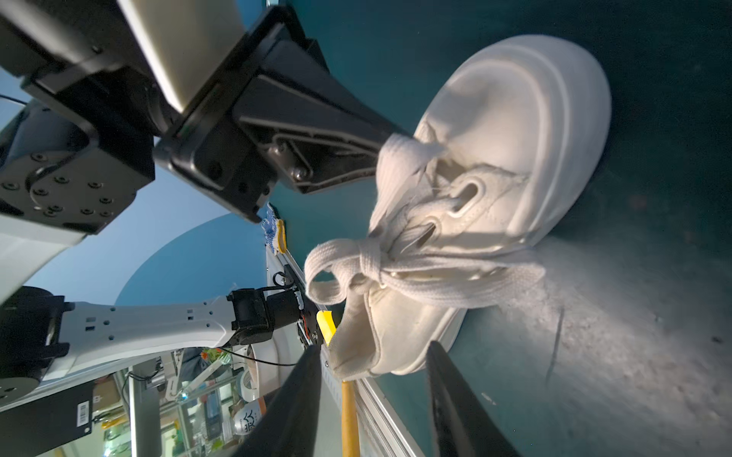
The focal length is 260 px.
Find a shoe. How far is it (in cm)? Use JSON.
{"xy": [476, 187], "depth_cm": 12.9}
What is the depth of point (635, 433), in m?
0.129
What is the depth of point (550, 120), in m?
0.106
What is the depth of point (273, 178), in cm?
15.1
